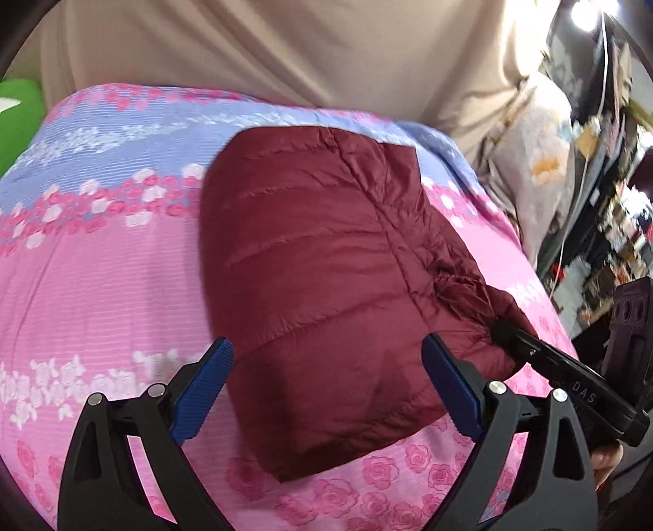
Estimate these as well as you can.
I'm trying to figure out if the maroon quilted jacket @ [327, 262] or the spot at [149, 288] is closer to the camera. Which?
The nearer one is the maroon quilted jacket @ [327, 262].
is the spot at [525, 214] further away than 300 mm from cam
yes
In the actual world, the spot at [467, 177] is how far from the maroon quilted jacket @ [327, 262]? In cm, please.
That's roughly 58.0 cm.
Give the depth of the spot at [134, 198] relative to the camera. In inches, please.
That's 10.7 in.
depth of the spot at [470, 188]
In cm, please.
55.7 cm, roughly.
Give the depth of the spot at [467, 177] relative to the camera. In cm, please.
Looks like 55.3 cm.
